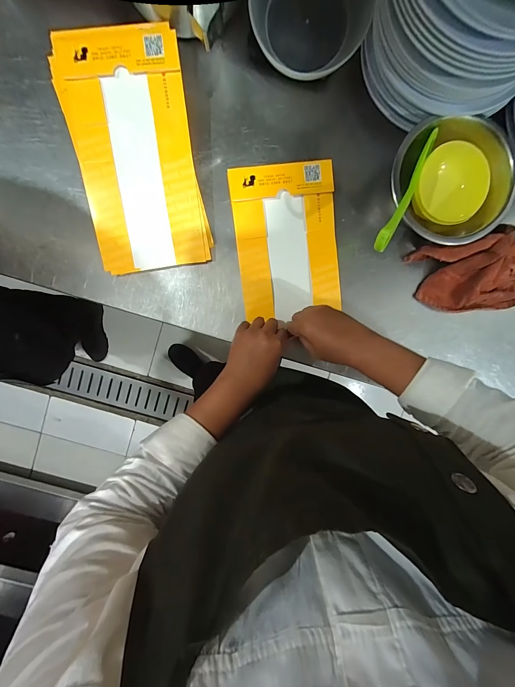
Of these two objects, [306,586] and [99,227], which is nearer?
[306,586]

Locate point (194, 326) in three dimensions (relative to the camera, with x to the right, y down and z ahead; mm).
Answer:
(-101, -28, 459)

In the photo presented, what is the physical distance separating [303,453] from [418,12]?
0.453m

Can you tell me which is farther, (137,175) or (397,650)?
(137,175)

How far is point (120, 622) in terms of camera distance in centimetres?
15.7

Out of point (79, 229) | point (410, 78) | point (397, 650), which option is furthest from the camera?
point (79, 229)

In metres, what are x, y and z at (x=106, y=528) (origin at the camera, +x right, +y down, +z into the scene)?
(-0.136, 0.167, 0.257)

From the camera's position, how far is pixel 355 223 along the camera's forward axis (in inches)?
17.85

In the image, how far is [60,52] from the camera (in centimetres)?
37.1

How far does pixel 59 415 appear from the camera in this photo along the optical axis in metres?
1.436

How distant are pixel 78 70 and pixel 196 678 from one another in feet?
1.970

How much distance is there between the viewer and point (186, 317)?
45.6 cm

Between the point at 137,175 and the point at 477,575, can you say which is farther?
the point at 137,175

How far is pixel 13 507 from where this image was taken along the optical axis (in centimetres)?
140.8

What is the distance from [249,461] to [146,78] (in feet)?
1.616

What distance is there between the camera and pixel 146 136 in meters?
0.394

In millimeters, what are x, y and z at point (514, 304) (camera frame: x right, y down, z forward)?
(416, -63, 462)

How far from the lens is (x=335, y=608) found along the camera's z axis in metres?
0.140

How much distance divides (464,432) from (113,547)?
357 mm

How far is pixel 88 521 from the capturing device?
10.54 inches

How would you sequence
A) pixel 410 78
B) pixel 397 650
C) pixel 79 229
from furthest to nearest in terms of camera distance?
1. pixel 79 229
2. pixel 410 78
3. pixel 397 650

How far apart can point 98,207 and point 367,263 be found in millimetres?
411

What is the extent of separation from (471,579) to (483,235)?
0.425 metres
